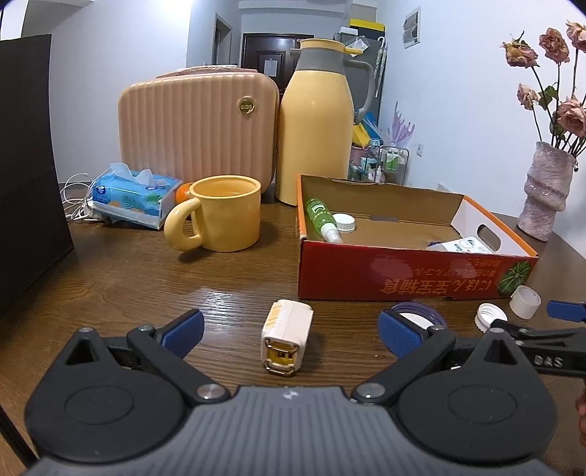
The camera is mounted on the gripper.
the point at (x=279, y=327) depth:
19.4 centimeters
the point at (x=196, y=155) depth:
44.5 centimeters
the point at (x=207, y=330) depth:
23.4 centimeters
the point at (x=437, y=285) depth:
27.1 centimeters
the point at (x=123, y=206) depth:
36.2 centimeters
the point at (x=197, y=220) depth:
33.3 centimeters
